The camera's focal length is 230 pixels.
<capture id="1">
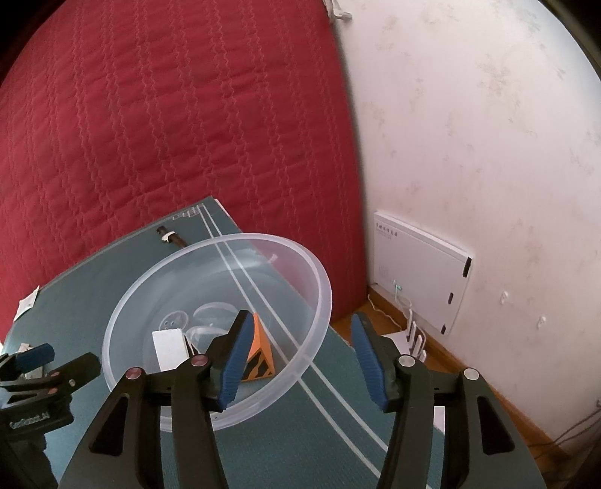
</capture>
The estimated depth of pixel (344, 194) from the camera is 776 mm.
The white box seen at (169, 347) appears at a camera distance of 143 mm.
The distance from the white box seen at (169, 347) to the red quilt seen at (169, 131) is 536 mm.
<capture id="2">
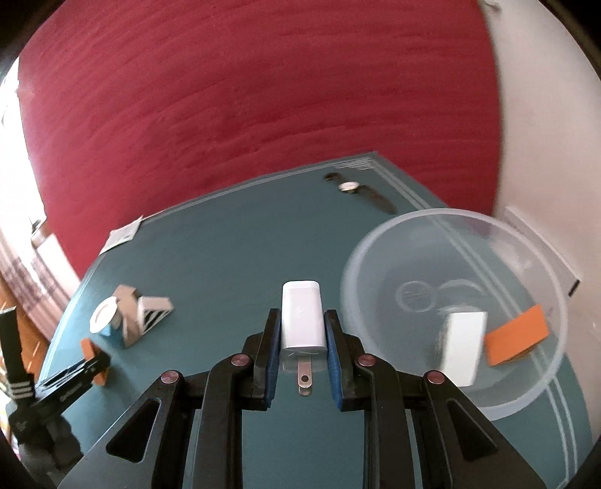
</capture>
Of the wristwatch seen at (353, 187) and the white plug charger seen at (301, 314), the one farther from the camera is the wristwatch.
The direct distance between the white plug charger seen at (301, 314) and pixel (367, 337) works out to 65 mm.
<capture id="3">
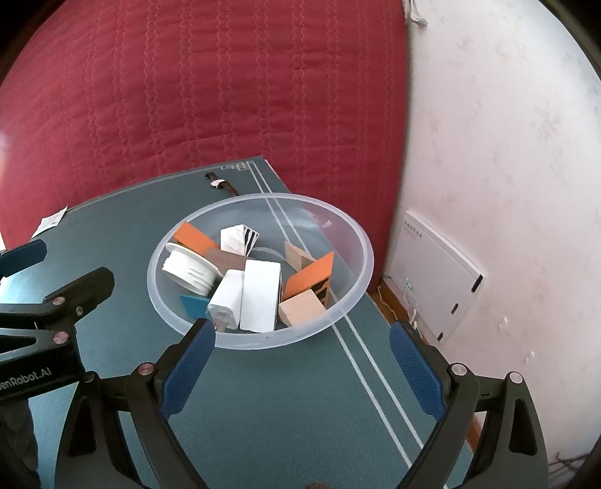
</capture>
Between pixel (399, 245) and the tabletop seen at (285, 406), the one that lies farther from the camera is pixel (399, 245).
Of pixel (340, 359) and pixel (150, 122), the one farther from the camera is pixel (150, 122).
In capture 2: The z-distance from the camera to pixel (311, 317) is 107 mm.
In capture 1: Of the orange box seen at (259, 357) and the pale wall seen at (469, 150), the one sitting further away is the pale wall.
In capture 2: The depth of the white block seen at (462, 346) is 126 mm.
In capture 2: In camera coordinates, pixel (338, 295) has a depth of 223 mm.
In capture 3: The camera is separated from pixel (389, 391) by 143 mm.
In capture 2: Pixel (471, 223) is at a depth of 219 mm.
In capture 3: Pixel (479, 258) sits 538 mm from the camera.
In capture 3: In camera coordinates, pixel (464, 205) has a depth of 557 mm.
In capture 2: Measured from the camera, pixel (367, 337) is 147 mm away.
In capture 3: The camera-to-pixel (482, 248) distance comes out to 521 mm.
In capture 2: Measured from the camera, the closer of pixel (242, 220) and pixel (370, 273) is pixel (370, 273).
